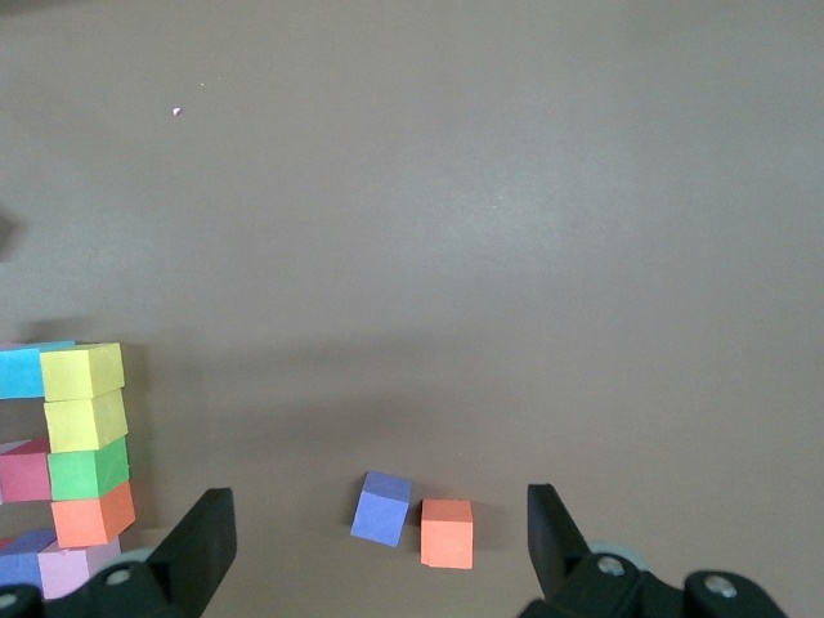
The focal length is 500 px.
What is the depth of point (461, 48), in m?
0.600
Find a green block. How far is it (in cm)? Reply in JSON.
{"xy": [84, 475], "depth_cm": 59.5}
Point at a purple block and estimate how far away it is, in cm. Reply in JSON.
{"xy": [388, 495], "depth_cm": 60.4}
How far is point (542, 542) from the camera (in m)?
0.137
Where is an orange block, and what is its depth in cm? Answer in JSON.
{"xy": [447, 518], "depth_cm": 60.8}
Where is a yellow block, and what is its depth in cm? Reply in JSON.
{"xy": [81, 372], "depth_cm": 58.2}
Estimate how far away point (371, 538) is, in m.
0.598
